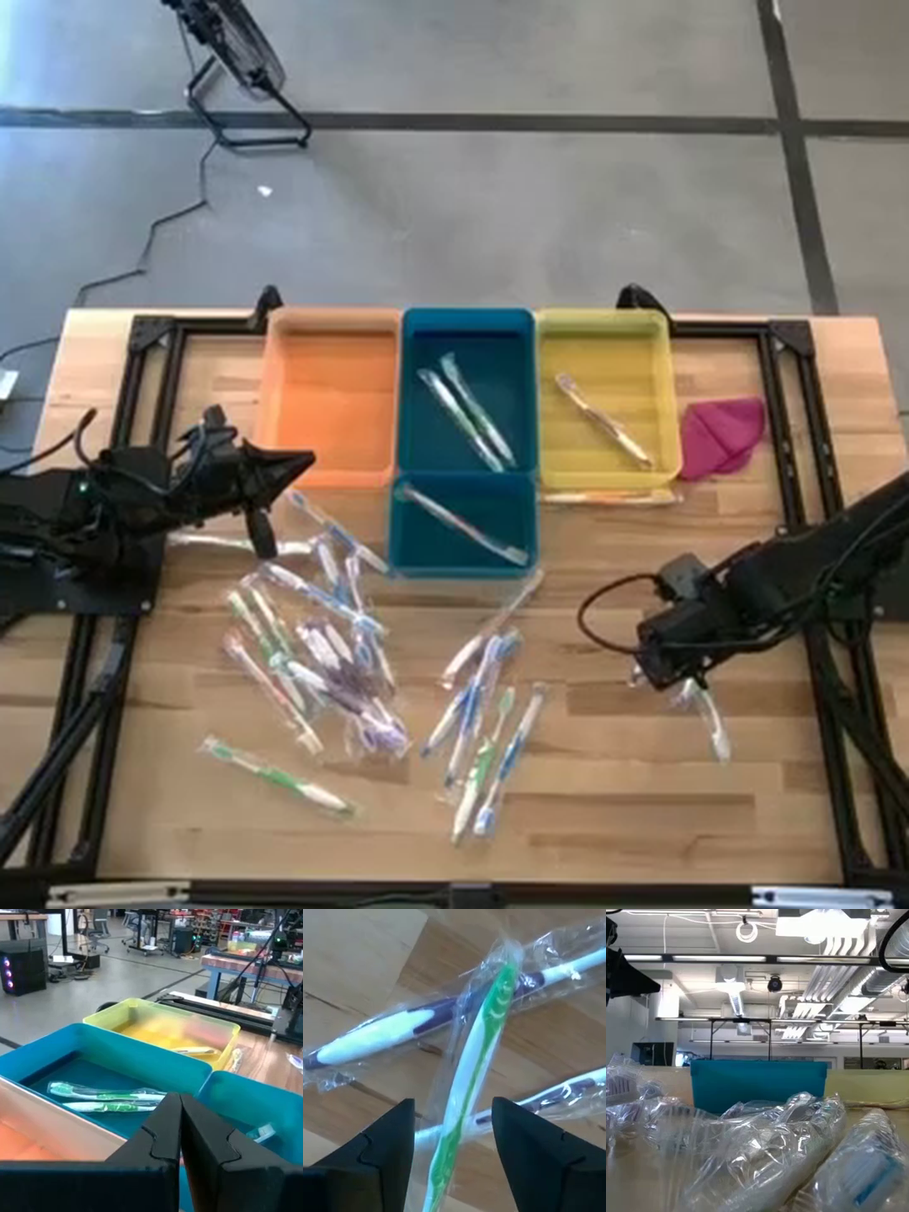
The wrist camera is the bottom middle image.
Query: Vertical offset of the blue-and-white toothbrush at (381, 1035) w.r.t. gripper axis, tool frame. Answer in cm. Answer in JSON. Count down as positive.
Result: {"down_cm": -2.3}
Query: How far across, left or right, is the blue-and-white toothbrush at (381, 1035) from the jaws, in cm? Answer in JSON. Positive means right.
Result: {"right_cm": -3.3}
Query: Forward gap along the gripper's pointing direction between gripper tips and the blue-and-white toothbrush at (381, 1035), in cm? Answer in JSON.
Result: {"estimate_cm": 2.3}
